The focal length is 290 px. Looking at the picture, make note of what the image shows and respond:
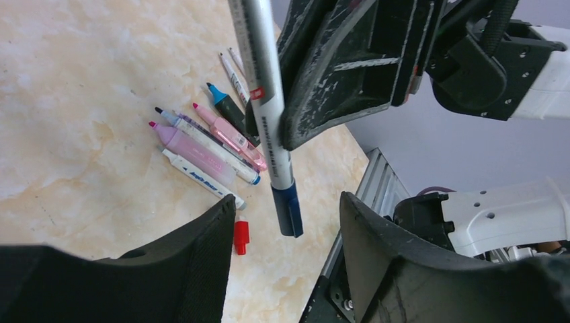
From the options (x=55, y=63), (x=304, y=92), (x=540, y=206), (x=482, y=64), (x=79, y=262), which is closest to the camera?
(x=79, y=262)

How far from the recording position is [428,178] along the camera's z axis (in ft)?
2.215

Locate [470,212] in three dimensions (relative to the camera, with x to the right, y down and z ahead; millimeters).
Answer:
(205, 58, 327)

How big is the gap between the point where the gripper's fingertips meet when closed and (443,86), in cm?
14.6

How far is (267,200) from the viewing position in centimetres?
36.7

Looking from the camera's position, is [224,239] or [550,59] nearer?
[224,239]

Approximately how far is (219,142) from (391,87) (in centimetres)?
23.2

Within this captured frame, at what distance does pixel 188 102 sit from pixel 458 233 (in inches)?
13.41

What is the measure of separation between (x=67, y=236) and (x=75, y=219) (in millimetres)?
13

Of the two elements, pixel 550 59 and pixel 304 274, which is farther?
pixel 304 274

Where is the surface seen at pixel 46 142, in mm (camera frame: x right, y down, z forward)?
(-188, -14, 221)

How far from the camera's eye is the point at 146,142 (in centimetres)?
28.0

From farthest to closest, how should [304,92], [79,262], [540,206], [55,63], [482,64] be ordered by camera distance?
1. [540,206]
2. [55,63]
3. [482,64]
4. [304,92]
5. [79,262]

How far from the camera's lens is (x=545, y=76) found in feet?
0.660

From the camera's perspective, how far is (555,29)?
0.222 m

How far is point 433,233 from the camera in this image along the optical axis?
13.14 inches

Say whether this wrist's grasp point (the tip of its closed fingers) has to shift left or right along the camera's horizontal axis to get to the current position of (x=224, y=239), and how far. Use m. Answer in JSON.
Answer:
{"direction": "left", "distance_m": 0.026}

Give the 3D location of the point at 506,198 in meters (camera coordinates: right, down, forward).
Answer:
(0.238, 0.041, 0.316)

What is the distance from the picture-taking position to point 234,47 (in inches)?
17.54

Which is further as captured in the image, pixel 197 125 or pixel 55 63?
pixel 197 125

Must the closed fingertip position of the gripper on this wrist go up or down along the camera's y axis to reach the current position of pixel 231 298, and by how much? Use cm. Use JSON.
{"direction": "down", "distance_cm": 11.3}

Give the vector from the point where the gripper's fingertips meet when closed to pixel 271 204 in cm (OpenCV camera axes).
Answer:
(-2.3, 3.5, 21.9)

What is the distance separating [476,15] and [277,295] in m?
0.307

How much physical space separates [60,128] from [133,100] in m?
0.072

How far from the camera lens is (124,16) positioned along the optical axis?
322 millimetres

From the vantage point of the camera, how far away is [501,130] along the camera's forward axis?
22.31 inches

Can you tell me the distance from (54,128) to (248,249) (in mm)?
207
